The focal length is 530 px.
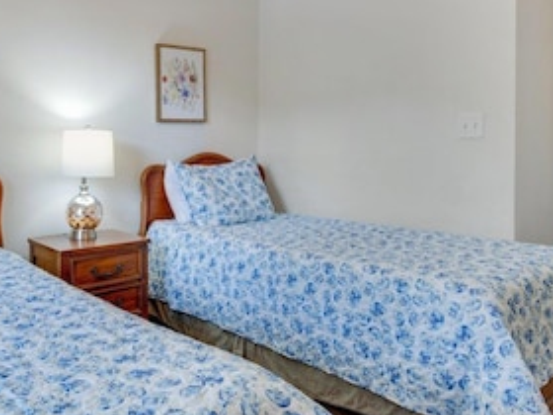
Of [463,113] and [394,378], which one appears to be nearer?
[394,378]

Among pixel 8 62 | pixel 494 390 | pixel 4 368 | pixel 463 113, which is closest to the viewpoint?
pixel 4 368

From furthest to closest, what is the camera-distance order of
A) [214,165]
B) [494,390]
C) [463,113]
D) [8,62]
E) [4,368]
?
[214,165] → [463,113] → [8,62] → [494,390] → [4,368]

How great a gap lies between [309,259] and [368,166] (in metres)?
1.22

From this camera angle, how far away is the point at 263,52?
149 inches

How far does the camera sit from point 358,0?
3.25 metres

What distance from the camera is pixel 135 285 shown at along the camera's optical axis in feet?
8.60

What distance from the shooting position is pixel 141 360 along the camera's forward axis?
112 centimetres

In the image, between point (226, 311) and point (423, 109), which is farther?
point (423, 109)

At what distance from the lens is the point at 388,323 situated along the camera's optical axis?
200 cm

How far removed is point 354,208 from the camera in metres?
3.36

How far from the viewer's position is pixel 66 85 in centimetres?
269

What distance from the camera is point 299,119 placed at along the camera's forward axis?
360 cm

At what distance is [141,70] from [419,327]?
2109mm

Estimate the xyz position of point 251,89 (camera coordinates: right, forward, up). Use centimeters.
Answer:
(-20, 378, 86)

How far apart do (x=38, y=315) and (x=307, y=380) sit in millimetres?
1266

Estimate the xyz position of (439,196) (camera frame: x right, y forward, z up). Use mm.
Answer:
(839, 3012, 73)

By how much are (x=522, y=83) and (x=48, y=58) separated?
7.88 ft

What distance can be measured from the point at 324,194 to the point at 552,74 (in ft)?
4.55

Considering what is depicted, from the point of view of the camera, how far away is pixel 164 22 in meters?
3.16

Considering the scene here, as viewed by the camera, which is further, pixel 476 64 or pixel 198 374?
pixel 476 64

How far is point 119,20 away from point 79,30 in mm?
277

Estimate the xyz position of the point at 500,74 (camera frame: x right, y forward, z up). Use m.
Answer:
(1.07, 2.75, 0.67)
